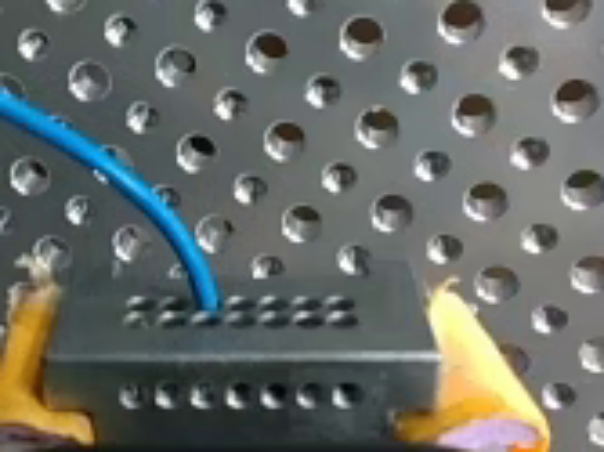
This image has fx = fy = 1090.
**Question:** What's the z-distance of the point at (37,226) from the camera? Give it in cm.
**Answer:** approximately 25.1 cm

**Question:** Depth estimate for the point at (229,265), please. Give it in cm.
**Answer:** approximately 25.0 cm

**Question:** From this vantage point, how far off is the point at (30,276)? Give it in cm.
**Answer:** approximately 25.6 cm

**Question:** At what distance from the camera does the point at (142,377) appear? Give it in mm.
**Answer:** approximately 113 mm

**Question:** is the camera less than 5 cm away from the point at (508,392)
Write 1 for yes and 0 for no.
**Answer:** 0

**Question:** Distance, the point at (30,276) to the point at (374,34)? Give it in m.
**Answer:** approximately 0.099 m

